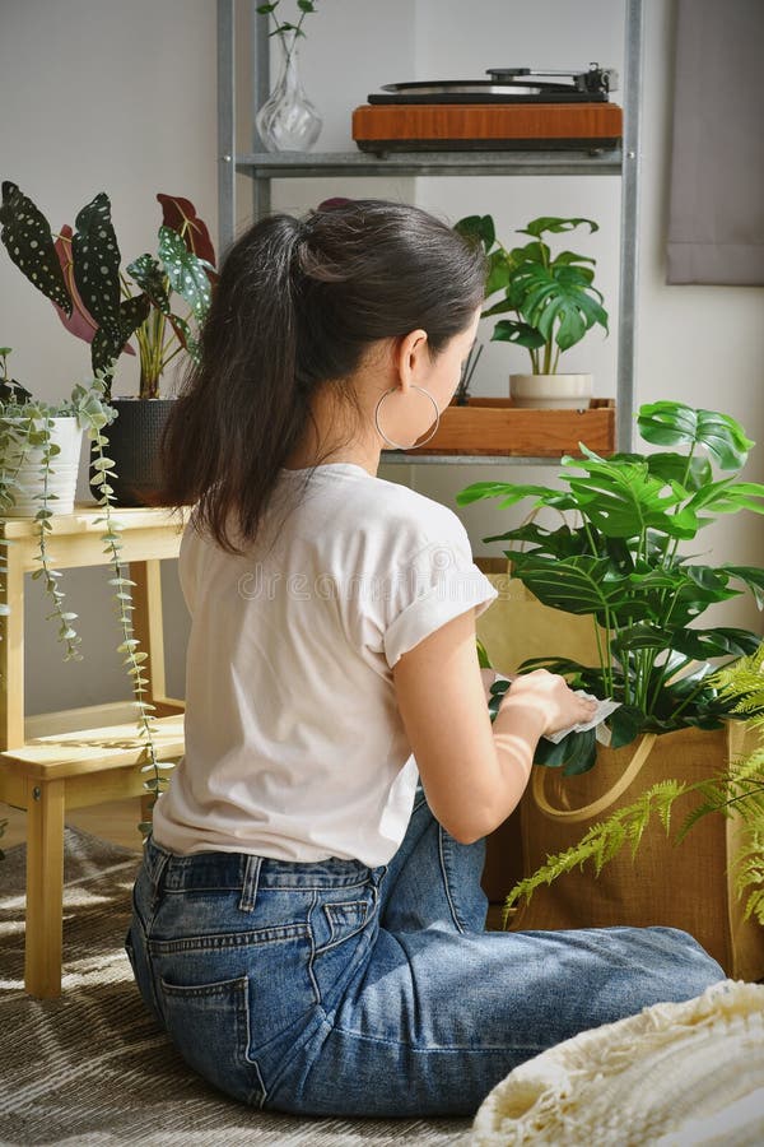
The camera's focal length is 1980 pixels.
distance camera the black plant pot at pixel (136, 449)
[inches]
about 109.3 inches

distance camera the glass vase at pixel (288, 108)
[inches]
about 125.1 inches

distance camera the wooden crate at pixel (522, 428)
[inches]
about 122.1 inches

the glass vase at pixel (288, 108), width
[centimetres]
about 8.8 centimetres

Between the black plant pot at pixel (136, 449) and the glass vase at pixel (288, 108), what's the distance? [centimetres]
about 72.4 centimetres

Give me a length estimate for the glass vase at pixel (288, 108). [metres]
about 0.176 metres

